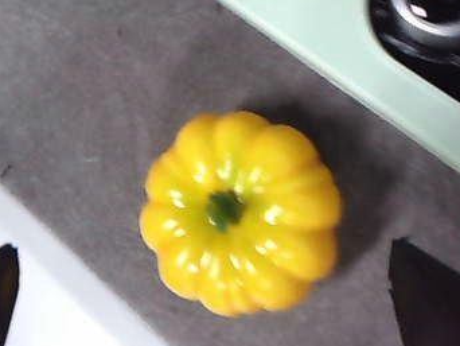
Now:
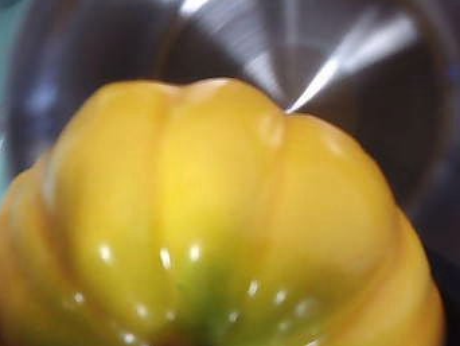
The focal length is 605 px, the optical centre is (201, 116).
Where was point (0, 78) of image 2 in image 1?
out of view
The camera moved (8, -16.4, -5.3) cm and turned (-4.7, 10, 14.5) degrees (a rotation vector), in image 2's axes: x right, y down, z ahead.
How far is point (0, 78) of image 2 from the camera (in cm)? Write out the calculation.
In image 1: out of view, so can't triangulate
Depth by eye ≈ 22.4 cm
